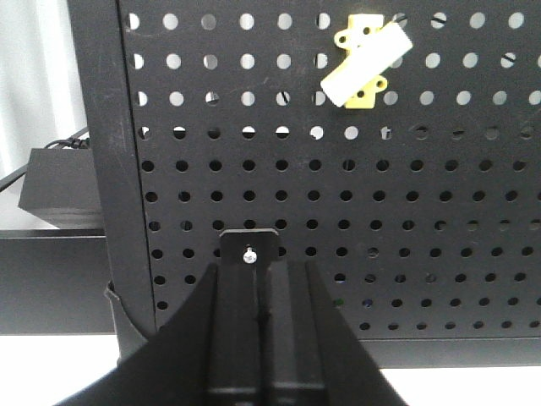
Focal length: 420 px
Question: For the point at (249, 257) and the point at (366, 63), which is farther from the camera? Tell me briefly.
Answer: The point at (249, 257) is further away.

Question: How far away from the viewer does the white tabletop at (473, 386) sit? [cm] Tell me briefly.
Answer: About 23.5 centimetres.

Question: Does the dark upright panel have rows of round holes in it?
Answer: Yes, the panel is covered in rows of round holes.

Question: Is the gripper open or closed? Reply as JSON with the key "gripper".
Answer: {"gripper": "closed"}

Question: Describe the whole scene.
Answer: A dark perforated panel stands upright on a white surface, with a yellow and off-white object attached near its top. A dark gripper reaches in from the bottom of the view, and a dark block-like object with a cable behind it sits to the left of the panel.

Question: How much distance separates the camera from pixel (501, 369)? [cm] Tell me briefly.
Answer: Roughly 24.2 centimetres from the viewpoint.

